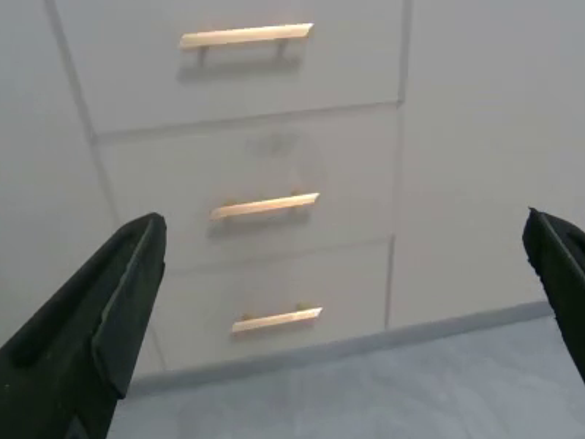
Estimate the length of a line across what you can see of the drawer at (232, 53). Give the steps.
True size ≈ 42.2 cm
Endpoints: (70, 53), (399, 53)
Size in the image = 399 − 70 = 329 px
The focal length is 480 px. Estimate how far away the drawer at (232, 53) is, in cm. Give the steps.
Depth = focal length × true size / size in the image = 480 × 42.2 / 329 = 61.6 cm
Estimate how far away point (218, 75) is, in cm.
62.1
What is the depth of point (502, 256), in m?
0.969
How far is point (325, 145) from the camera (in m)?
0.720
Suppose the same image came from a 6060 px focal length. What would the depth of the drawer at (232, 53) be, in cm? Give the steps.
Depth = focal length × true size / size in the image = 6060 × 42.2 / 329 = 777.3 cm
